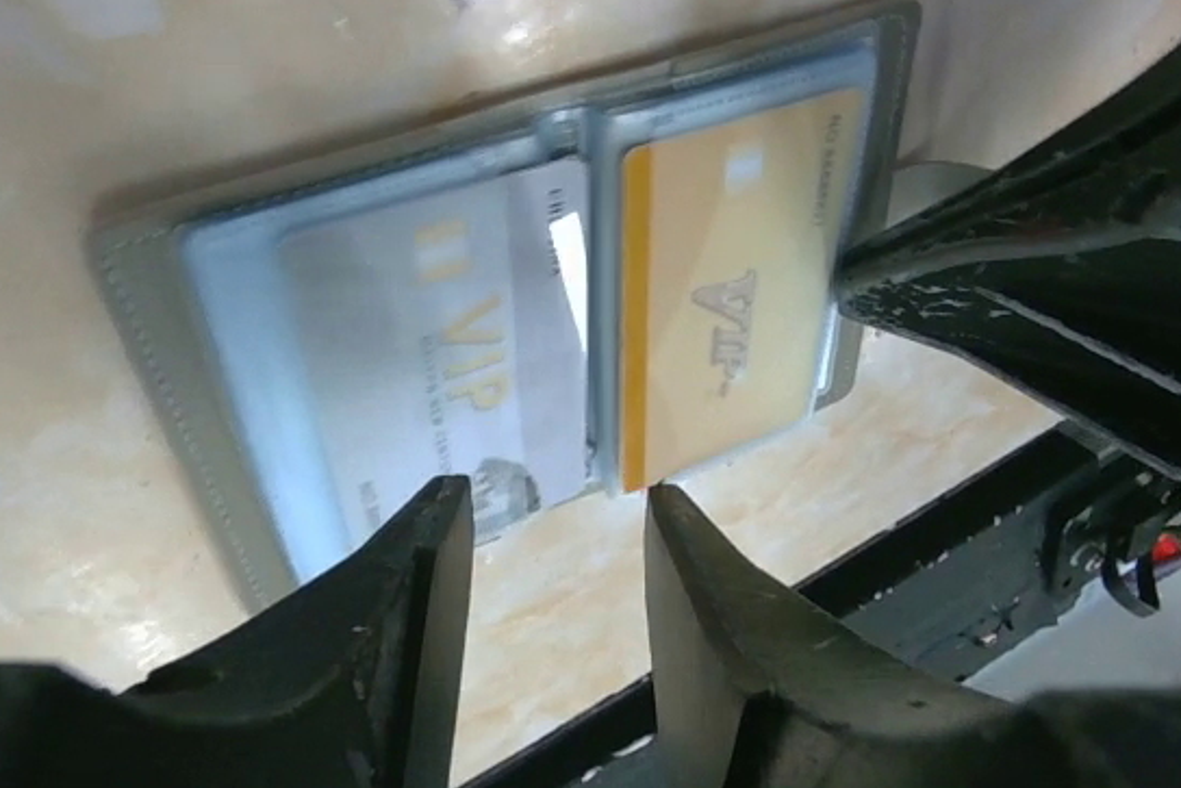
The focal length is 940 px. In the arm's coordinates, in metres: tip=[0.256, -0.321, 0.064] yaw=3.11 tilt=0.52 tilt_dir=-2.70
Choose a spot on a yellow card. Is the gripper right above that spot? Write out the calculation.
Yellow card: at (737, 189)
Going straight down, the gripper lands at: (458, 378)
Gap right in the picture ≈ 0.057 m
Gap up in the picture ≈ 0.029 m
Picture right, in the arm's axes = (cos(yaw), sin(yaw)) = (cos(3.11), sin(3.11)) = (-1.000, 0.032)
Picture up, in the arm's axes = (-sin(yaw), cos(yaw)) = (-0.032, -1.000)
Move = gap right * picture right + gap up * picture up = 0.057 * (-1.000, 0.032) + 0.029 * (-0.032, -1.000) = (-0.058, -0.027) m
New position = tip + move = (0.256, -0.321) + (-0.058, -0.027) = (0.198, -0.348) m
Distance to move = sqrt((-0.058)^2 + (-0.027)^2) = 0.064 m
Lined up (within 0.02 m)? 0.064 >= 0.02, so no
